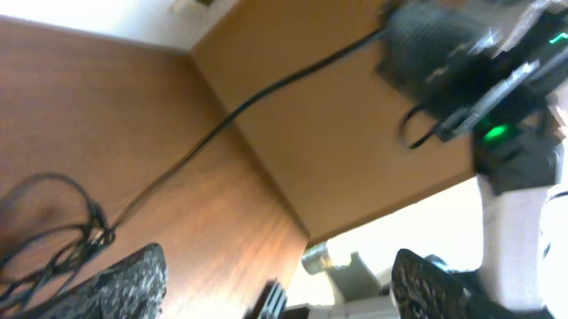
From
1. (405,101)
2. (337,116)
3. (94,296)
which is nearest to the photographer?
(94,296)

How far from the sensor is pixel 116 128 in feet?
1.929

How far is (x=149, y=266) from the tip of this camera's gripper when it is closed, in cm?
4.0

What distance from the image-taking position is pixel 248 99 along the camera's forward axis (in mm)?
1015

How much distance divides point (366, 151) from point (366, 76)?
0.753 ft

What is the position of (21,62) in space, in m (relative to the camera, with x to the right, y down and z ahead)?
(-0.455, -0.169, 0.494)

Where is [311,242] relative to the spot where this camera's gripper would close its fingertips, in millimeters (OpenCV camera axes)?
(96, 263, 944)

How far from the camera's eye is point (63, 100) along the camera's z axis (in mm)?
520

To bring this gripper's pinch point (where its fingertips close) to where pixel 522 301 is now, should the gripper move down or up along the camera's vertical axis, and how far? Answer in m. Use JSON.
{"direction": "down", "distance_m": 0.142}

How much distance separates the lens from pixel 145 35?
0.808 m

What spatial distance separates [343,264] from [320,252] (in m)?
0.230

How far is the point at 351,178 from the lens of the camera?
37.55 inches

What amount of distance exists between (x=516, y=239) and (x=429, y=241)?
2.445 metres

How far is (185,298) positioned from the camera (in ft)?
1.688

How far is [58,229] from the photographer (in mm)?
407

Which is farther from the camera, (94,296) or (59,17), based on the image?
(59,17)

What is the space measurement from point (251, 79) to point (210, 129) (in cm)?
24.5

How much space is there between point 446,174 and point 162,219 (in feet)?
2.566

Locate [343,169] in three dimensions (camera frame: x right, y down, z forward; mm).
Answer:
(194, 32, 958)

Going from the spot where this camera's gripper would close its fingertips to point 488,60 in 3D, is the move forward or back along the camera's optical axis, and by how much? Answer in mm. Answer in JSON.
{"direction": "forward", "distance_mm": 125}

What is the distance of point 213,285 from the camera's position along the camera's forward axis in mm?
580

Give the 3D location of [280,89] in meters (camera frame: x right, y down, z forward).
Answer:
(-0.015, -0.239, 0.968)

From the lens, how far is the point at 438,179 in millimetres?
864

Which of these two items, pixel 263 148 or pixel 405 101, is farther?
pixel 263 148

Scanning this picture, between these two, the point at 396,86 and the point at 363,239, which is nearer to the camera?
the point at 396,86

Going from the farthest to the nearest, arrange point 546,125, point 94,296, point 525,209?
point 525,209
point 546,125
point 94,296

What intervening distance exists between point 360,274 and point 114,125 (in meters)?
2.713
